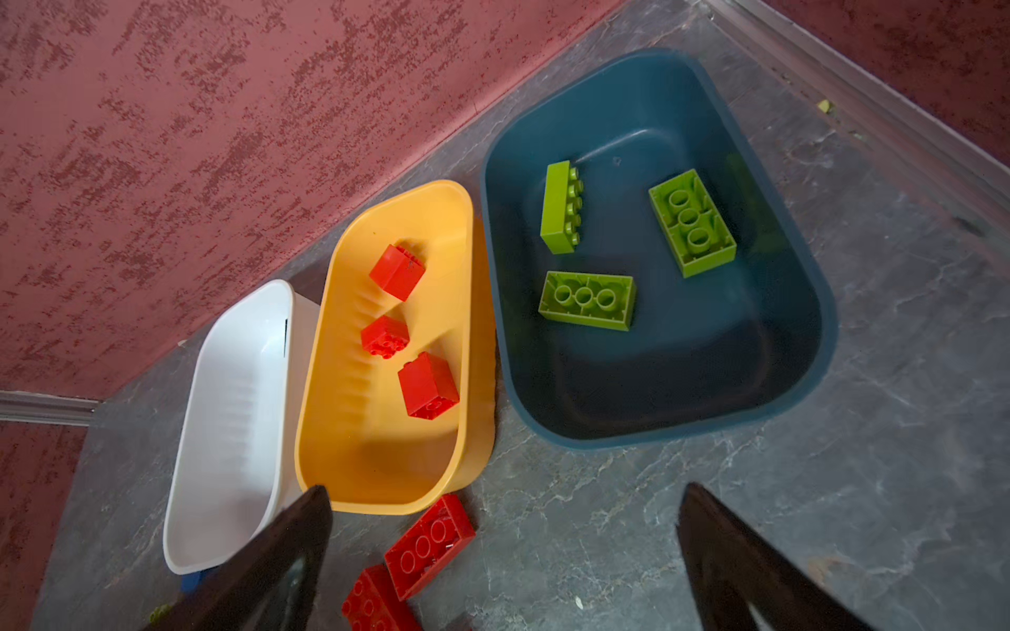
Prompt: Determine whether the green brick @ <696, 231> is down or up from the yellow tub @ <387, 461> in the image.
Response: up

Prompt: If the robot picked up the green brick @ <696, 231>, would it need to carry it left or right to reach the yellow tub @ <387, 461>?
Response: left

